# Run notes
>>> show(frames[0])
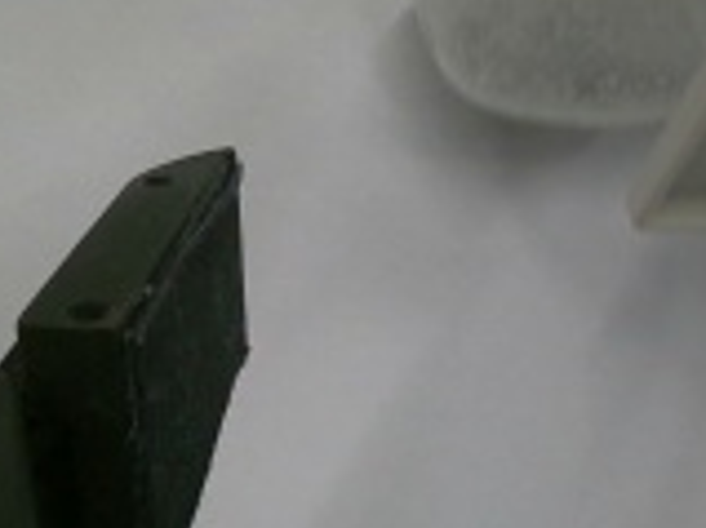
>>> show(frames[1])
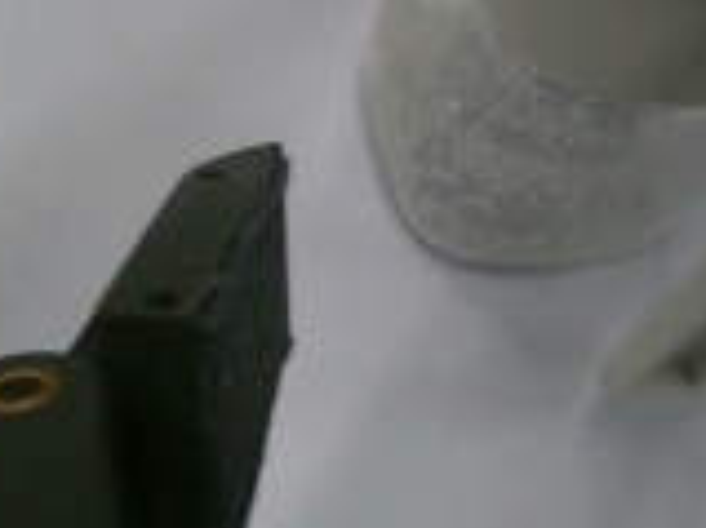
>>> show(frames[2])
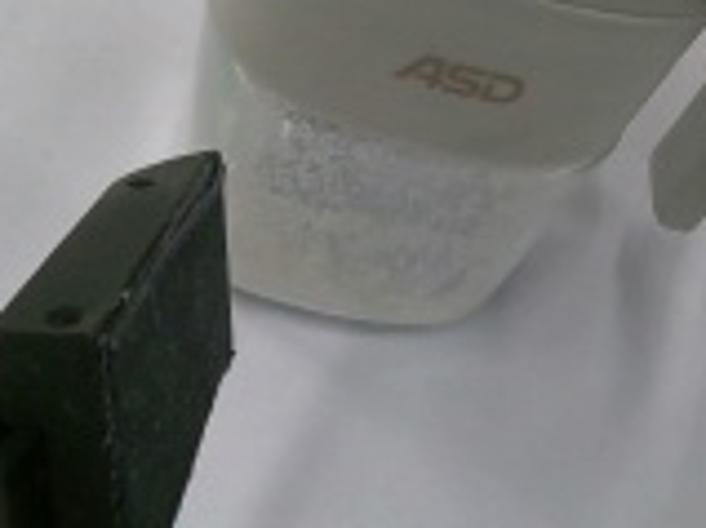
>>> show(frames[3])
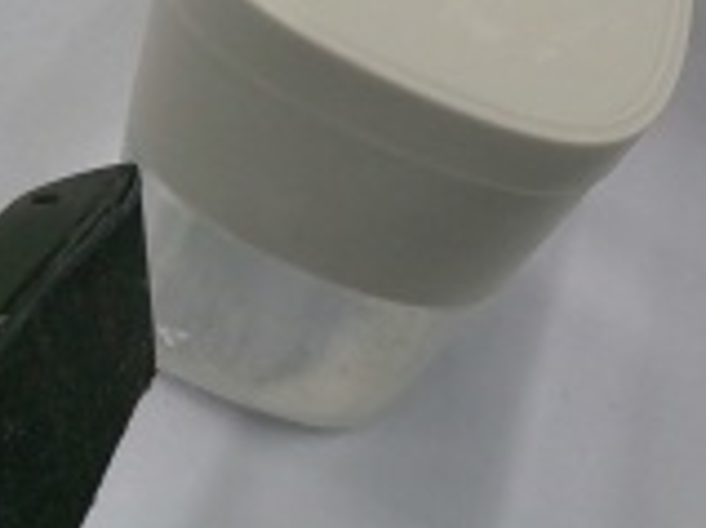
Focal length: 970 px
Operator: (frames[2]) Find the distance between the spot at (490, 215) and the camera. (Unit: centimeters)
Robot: Depth: 17.7 cm.
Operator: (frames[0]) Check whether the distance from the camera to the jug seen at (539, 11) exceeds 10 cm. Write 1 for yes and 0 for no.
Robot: 1
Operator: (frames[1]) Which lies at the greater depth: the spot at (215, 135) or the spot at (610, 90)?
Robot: That's the spot at (215, 135).
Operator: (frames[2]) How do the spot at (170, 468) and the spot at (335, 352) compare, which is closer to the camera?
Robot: The spot at (170, 468) is nearer.
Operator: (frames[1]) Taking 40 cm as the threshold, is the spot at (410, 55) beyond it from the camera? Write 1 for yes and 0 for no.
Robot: 0
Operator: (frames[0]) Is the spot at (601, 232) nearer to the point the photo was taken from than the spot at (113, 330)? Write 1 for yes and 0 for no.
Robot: 0
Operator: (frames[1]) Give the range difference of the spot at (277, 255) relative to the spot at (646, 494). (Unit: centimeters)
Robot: About -9.8 cm.
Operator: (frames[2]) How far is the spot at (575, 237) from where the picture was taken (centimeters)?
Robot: I'd estimate 23.1 cm.
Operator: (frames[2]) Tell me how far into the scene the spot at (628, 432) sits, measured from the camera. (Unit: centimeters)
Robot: The depth is 21.0 cm.
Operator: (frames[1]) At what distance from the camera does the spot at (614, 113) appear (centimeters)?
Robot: It's roughly 16.0 cm from the lens.
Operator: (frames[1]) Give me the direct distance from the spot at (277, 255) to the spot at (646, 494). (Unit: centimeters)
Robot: Looks like 12.9 cm.
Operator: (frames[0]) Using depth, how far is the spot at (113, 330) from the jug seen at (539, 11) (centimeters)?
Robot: Estimated: 14.4 cm.
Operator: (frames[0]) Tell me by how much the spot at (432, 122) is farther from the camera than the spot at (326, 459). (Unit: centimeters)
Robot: Just about 4.1 cm.
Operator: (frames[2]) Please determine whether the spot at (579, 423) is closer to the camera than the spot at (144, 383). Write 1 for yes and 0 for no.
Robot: 0
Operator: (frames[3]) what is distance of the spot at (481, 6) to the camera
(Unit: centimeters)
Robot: The depth is 13.1 cm.
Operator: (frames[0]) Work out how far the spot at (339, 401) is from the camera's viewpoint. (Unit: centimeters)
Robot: Maybe 19.9 cm.
